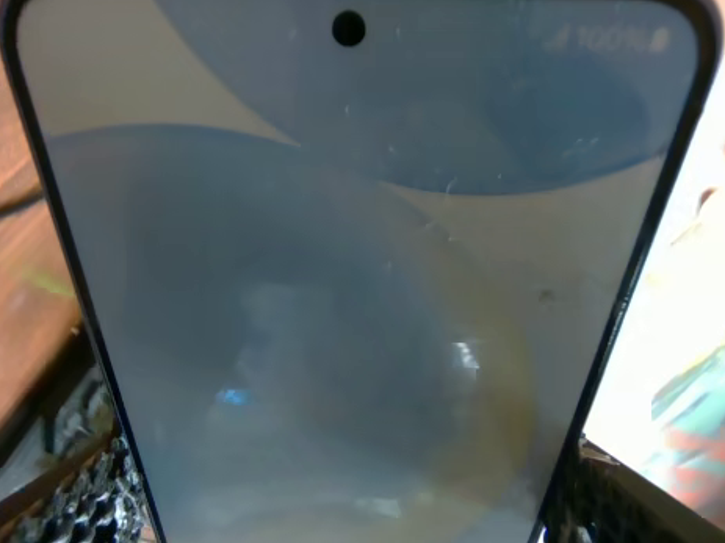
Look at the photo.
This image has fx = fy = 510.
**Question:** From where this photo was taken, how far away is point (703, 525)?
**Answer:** 6.2 cm

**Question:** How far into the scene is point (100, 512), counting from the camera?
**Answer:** 7.7 cm

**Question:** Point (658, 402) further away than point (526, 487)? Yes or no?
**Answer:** yes

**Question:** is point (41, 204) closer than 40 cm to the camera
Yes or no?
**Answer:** yes

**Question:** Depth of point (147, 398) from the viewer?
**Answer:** 7.9 cm

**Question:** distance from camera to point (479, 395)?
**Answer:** 7.7 cm

